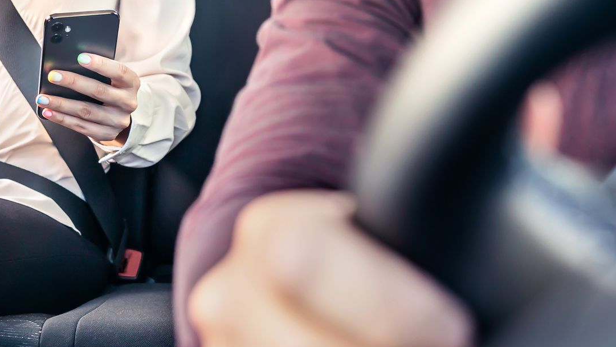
What depth would a depth sensor at the camera report for the blouse cuff?
Answer: ~1.42 meters
Depth estimate for the black phone, please.
Answer: ~1.34 meters
Which is farther out, point 245,31 or point 467,321?
Answer: Point 245,31
Estimate the distance that separates point 245,31 and the black phone near 75,44.
Answer: ~0.29 meters
Checking: how far is point 176,84 from my camera right now?
Answer: ~1.50 meters
Estimate the camera's range to point 71,93.
Answer: ~1.38 meters
How far is the blouse cuff near 134,129 from point 467,321?
Answer: ~0.83 meters
